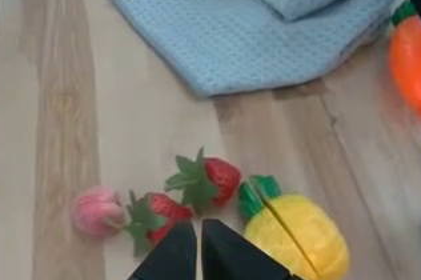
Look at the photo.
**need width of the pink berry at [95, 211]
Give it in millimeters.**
Maybe 31 mm.

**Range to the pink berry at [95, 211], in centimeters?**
Close to 25.9 cm.

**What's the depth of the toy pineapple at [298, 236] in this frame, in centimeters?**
The depth is 21.6 cm.

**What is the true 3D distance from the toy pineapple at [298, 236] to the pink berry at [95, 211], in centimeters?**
It comes to 11.6 cm.

